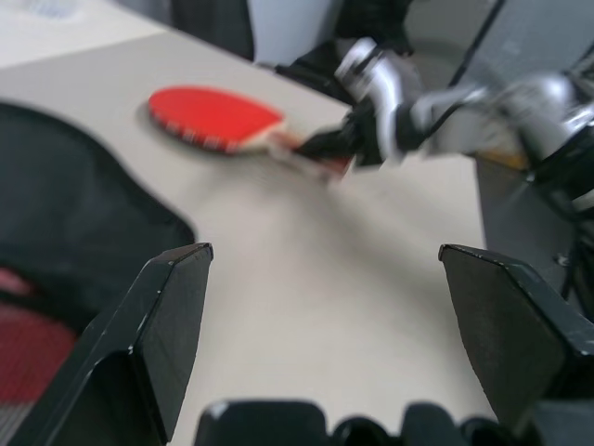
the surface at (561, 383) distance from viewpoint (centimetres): 6.0
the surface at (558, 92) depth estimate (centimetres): 28.3
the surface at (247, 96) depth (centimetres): 53.8
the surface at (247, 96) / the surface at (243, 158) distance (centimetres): 18.1
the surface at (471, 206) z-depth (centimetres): 49.5
